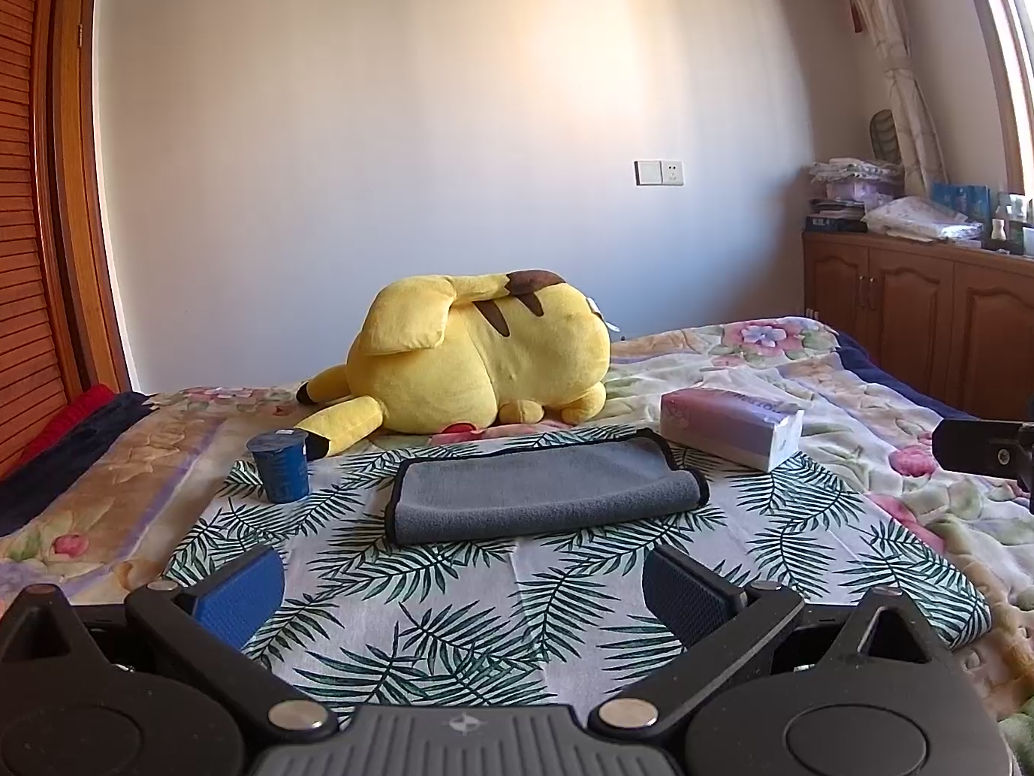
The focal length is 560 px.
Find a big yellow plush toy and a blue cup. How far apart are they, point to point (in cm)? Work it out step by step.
Big yellow plush toy: at (484, 350), depth ≈ 77.7 cm
Blue cup: at (280, 451), depth ≈ 55.5 cm
Gap in the image plane ≈ 25.3 cm
Depth gap = 77.7 - 55.5 = 22.2 cm
Total distance = √(gap in the image plane² + depth gap²) = √(25.3² + 22.2²) = 33.7 cm
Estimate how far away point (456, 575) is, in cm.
42.9
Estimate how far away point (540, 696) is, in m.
0.296
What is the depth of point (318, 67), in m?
1.480
